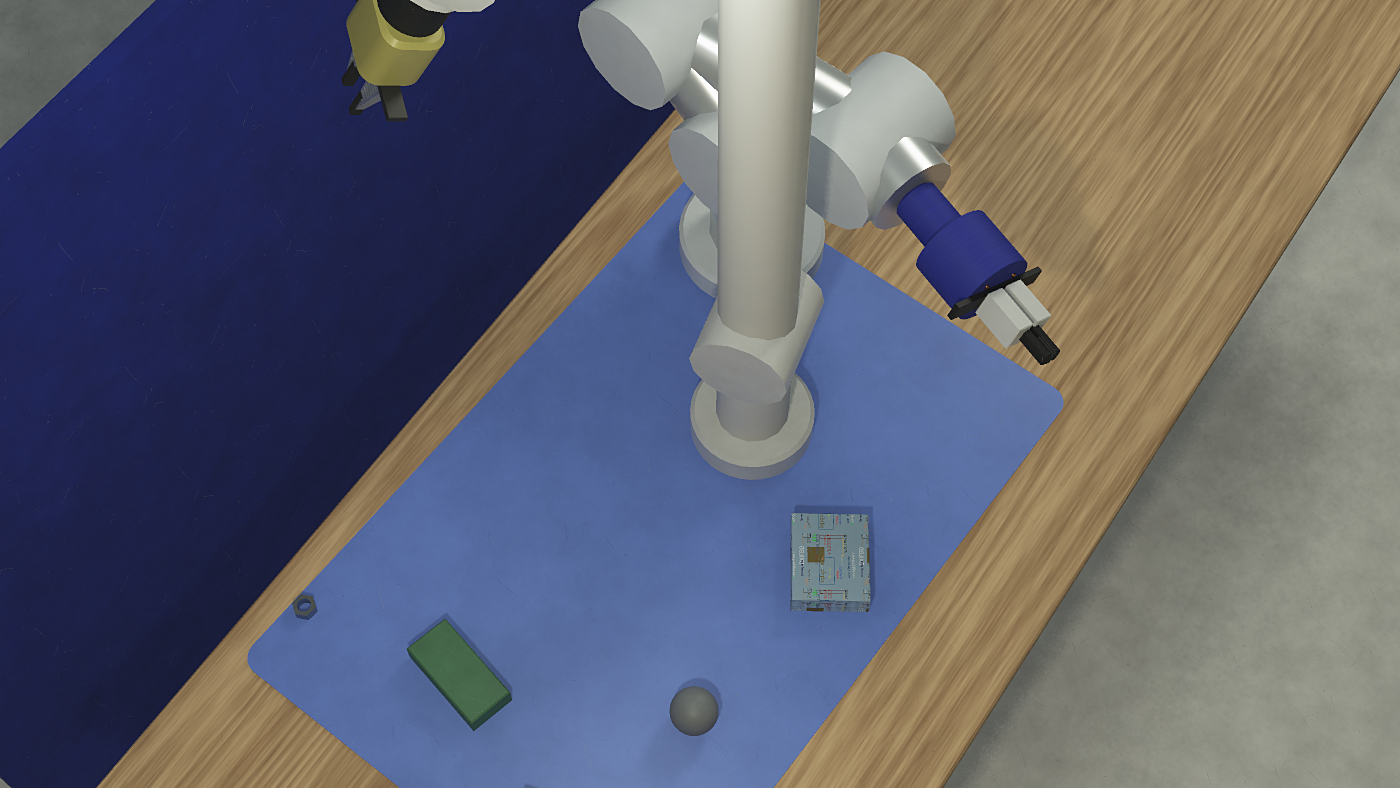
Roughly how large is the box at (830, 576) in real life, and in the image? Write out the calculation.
Physical span ≈ 9.0 cm
Edges: (830, 514), (830, 611)
Span in pixels = 611 − 514 = 97 px
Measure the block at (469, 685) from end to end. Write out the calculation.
Physical span ≈ 9.7 cm
Edges: (425, 634), (494, 714)
Span in pixels = √((494 − 425)² + (714 − 634)²) = 106 px
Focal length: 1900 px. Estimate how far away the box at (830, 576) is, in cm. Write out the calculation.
Depth = focal length × physical span ÷ span in pixels = 1900 × 9.0 ÷ 97 = 176.3 cm
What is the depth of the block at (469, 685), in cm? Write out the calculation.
Depth = focal length × physical span ÷ span in pixels = 1900 × 9.7 ÷ 106 = 173.9 cm
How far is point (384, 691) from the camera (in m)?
1.68
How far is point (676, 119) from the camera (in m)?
1.98
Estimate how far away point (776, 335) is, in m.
1.59
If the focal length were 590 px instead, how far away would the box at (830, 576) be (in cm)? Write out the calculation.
Depth = focal length × physical span ÷ span in pixels = 590 × 9.0 ÷ 97 = 54.7 cm
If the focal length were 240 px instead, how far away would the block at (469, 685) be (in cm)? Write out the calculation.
Depth = focal length × physical span ÷ span in pixels = 240 × 9.7 ÷ 106 = 22.0 cm
